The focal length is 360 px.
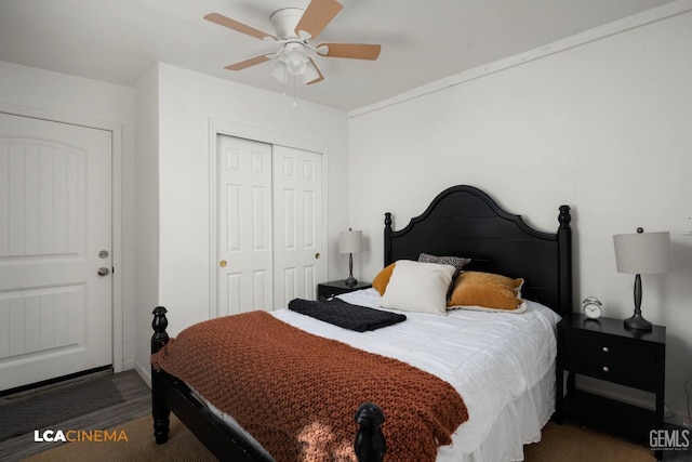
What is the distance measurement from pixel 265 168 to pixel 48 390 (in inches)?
97.9

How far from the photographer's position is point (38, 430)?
7.42ft

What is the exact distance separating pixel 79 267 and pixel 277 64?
2.37m

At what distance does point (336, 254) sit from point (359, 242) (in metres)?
0.45

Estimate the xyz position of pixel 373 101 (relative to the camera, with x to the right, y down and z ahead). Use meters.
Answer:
(0.29, -1.35, 3.79)

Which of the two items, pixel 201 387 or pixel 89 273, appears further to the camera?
pixel 89 273

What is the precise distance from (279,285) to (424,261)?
1.41 m

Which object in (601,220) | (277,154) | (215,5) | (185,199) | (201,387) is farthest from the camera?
(277,154)

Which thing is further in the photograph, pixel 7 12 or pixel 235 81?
pixel 235 81

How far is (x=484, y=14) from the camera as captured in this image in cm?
222

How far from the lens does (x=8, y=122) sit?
2742mm

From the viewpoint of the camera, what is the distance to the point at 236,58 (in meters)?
2.76

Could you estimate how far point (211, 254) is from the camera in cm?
302

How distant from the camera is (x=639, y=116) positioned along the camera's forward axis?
7.55 feet

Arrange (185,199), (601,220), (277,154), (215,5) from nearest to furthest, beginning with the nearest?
(215,5), (601,220), (185,199), (277,154)

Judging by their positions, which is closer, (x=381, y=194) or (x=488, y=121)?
(x=488, y=121)

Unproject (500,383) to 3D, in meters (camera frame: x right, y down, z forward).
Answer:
(0.68, 0.67, 1.60)

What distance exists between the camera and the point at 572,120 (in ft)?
8.41

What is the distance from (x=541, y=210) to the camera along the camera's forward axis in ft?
8.95

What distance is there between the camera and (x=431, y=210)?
10.8 ft

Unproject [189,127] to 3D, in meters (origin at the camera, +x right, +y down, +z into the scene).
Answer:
(-1.25, -0.83, 2.91)

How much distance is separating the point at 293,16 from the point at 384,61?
966 mm

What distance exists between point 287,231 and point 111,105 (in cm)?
188
